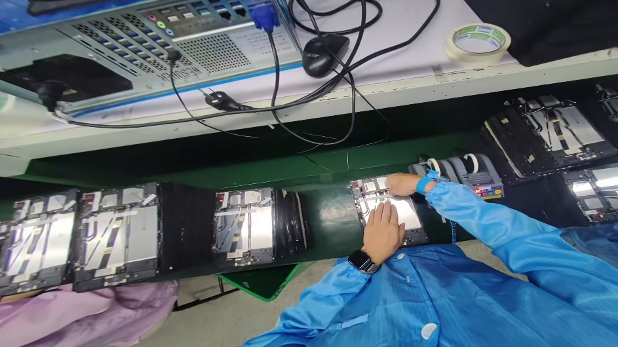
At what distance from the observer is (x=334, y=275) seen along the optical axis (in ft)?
1.281

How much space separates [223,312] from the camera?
1.565 metres

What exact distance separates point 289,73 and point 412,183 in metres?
0.350

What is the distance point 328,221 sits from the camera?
0.718 m

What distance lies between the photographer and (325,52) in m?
0.342

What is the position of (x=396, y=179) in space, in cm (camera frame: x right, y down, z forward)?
(18.5, 1.6, 41.0)

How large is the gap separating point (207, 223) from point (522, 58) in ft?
2.558

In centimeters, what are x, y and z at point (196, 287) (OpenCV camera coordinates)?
(-73.0, 103.4, 163.6)

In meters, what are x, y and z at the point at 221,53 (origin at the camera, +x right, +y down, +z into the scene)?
(-0.125, -0.245, 0.386)

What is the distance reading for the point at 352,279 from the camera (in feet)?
1.204

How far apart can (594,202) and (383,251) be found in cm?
47.9

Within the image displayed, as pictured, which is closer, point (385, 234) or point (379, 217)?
point (385, 234)

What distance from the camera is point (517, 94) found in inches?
15.40

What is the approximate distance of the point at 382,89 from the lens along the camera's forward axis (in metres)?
0.318

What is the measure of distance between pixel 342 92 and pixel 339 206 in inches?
20.08

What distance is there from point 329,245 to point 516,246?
556 mm

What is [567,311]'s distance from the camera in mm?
130

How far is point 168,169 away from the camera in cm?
109.5

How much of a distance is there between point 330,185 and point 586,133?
2.377 ft
